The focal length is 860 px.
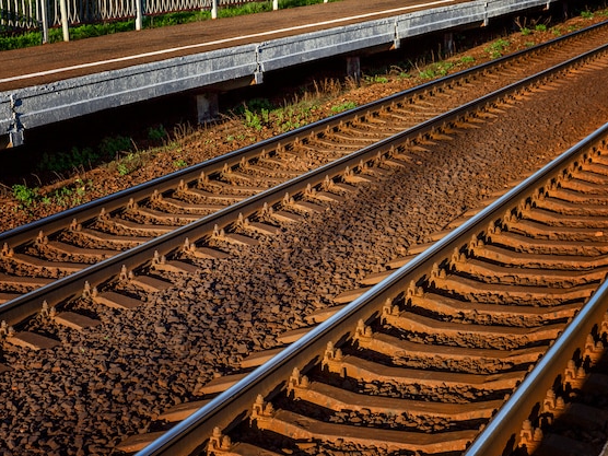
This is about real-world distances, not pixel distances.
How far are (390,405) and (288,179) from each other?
519 centimetres

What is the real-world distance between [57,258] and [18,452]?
323 cm

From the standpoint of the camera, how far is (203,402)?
569 cm

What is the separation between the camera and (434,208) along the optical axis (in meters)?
9.48

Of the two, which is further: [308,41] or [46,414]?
[308,41]

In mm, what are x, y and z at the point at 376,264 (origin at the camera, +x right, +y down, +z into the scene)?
(686, 341, 8106)

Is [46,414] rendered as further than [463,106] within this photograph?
No

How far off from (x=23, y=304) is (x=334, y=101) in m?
8.84

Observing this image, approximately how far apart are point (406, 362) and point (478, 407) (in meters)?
0.88

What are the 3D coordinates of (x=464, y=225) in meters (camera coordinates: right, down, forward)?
(1.53, -0.02, 8.20)

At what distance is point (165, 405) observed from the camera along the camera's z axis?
232 inches

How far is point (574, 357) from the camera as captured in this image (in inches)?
232

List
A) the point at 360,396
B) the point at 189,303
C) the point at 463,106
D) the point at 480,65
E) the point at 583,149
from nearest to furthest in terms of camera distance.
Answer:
the point at 360,396 < the point at 189,303 < the point at 583,149 < the point at 463,106 < the point at 480,65

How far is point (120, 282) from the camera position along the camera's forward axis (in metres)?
7.76

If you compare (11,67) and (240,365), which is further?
(11,67)

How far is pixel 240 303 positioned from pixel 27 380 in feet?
6.23

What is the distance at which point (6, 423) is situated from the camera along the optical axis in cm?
573

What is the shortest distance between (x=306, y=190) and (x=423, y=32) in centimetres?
870

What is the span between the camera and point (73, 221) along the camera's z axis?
9091 mm

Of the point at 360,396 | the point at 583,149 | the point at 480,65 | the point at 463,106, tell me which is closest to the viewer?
the point at 360,396

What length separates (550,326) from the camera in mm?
6375

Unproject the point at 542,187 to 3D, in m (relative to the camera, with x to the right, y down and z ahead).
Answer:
(2.66, -0.45, 9.53)

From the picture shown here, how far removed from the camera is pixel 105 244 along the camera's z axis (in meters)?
8.71
